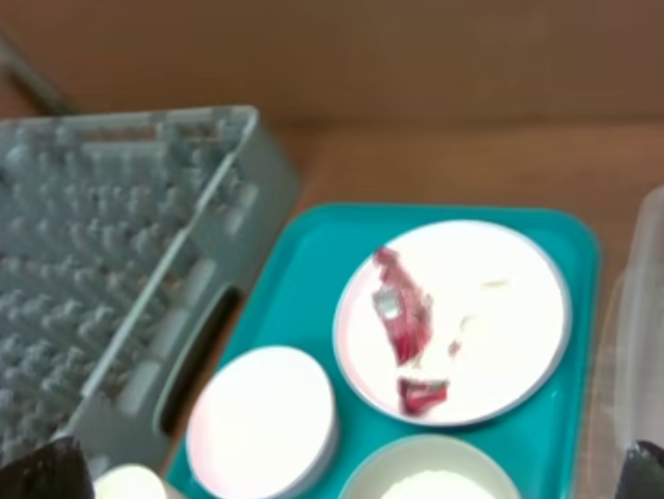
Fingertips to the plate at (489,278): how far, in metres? 0.394 m.
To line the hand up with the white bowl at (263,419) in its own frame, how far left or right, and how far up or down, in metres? Left by 0.070 m and down by 0.215 m.
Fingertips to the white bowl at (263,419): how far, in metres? 0.351 m.
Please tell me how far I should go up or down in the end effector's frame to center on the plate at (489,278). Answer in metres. Down by 0.133 m.
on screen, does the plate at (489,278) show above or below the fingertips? Above.
